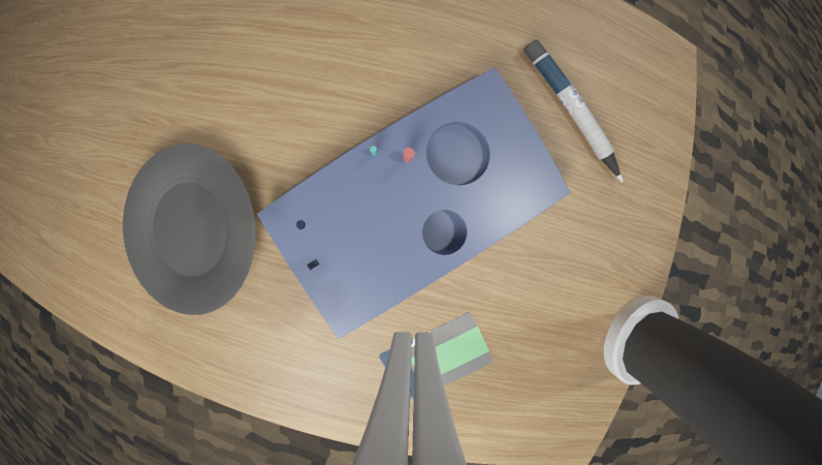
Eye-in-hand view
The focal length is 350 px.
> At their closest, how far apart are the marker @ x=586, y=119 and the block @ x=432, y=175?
0.04 meters
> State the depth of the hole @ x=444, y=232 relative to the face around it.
0.02 meters
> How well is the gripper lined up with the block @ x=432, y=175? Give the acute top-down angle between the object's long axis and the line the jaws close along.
33 degrees
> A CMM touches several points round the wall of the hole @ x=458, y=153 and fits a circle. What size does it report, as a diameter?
0.05 meters
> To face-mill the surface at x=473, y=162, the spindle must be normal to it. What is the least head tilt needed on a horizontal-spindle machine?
90 degrees
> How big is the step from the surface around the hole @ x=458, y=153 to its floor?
0.01 meters
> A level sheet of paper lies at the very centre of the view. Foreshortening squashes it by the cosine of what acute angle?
5 degrees
